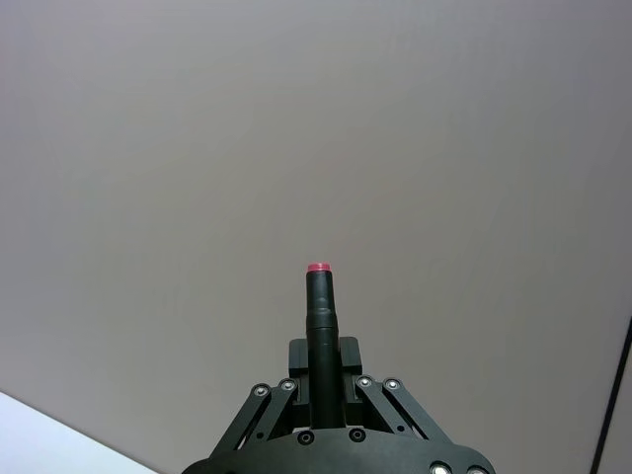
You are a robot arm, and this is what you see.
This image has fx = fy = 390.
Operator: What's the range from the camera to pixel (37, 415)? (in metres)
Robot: 0.429 m
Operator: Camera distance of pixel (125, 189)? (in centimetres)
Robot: 40.9 cm
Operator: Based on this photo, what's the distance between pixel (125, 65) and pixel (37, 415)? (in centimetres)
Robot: 39.5 cm
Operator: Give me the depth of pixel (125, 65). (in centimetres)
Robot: 40.4 cm
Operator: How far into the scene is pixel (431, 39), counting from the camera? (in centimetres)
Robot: 29.9 cm
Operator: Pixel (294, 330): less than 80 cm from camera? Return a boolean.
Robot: true
